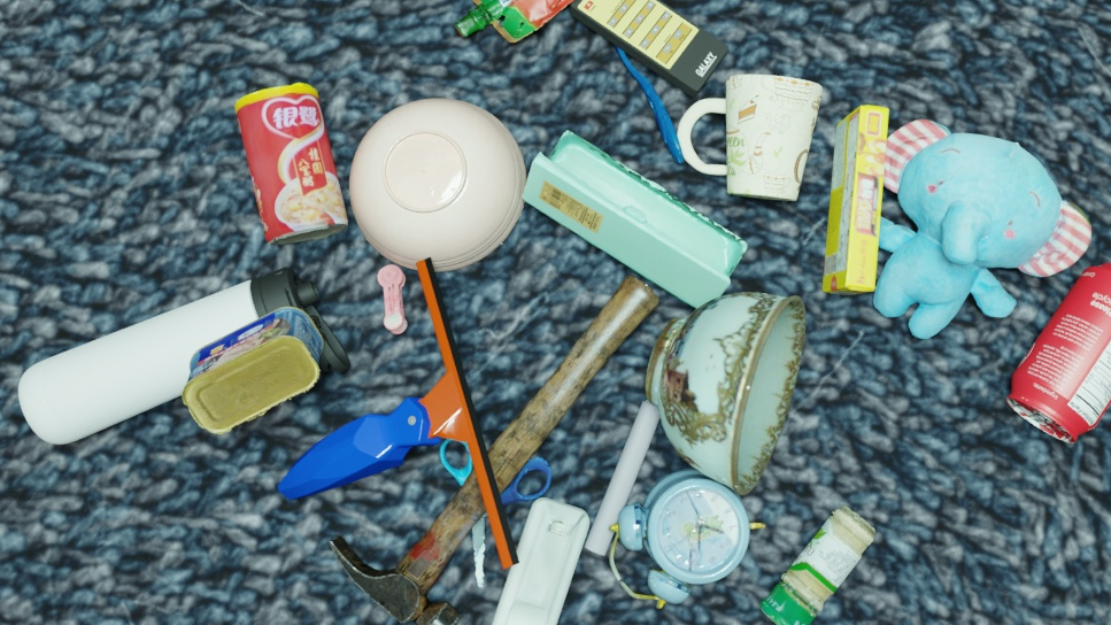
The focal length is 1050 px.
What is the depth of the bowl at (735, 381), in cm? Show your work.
Opposite edges: (740, 292), (740, 494)
True size across the line of sight ≈ 16.0 cm
Apparent size = 494 - 292 = 202 px
Distance = focal length * true size / apparent size = 1050 * 16.0 / 202 = 83.2 cm
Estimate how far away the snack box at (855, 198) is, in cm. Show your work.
Opposite edges: (864, 105), (847, 292)
True size across the line of sight ≈ 15.8 cm
Apparent size = sqrt((864 - 847)^2 + (292 - 105)^2) = 188 px
Distance = focal length * true size / apparent size = 1050 * 15.8 / 188 = 88.2 cm
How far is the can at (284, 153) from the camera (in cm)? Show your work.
Opposite edges: (272, 87), (309, 240)
True size across the line of sight ≈ 12.9 cm
Apparent size = sqrt((309 - 272)^2 + (240 - 87)^2) = 157 px
Distance = focal length * true size / apparent size = 1050 * 12.9 / 157 = 86.3 cm
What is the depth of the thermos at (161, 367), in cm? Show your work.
Opposite edges: (18, 400), (325, 321)
True size across the line of sight ≈ 25.4 cm
Apparent size = sqrt((325 - 18)^2 + (400 - 321)^2) = 317 px
Distance = focal length * true size / apparent size = 1050 * 25.4 / 317 = 84.1 cm
